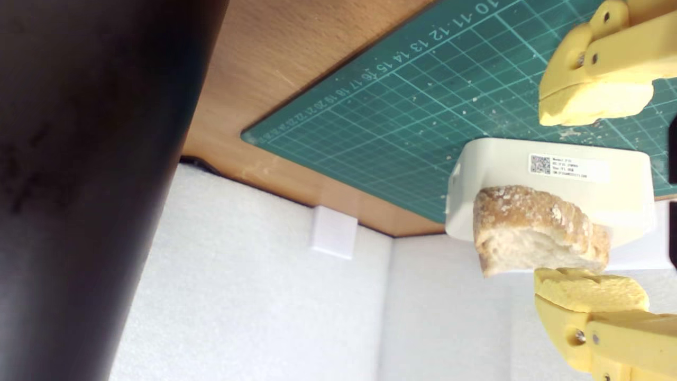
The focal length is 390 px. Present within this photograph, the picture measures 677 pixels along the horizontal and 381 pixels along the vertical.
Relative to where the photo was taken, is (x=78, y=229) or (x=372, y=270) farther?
(x=372, y=270)

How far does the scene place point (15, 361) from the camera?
0.085 meters

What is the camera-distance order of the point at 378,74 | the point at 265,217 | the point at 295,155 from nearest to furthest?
the point at 378,74 < the point at 295,155 < the point at 265,217

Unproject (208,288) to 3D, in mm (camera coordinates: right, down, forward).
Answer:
(-151, 114, 497)

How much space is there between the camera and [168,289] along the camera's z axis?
471 mm

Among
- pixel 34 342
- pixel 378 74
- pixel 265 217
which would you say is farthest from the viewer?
pixel 265 217

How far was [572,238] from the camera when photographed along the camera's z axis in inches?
10.47

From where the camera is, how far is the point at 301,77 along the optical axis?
29.6 cm

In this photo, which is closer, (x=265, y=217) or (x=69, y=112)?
(x=69, y=112)

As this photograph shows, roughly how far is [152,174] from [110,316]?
0.138ft

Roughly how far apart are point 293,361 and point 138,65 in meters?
0.508

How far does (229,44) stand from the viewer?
0.274m

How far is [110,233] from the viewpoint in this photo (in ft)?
0.352

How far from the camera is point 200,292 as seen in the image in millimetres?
491

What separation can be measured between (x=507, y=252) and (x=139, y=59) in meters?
0.293

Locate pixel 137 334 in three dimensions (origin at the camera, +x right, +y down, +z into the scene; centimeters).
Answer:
(-21.5, 15.4, 44.5)

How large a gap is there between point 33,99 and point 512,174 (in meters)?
0.315

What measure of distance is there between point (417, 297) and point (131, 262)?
0.565m

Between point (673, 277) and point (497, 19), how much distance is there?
0.369 m

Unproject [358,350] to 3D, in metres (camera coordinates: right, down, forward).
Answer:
(0.049, 0.240, 0.619)

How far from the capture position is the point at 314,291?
1.922 ft

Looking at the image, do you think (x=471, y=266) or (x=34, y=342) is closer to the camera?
(x=34, y=342)

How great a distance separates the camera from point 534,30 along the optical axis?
215 mm
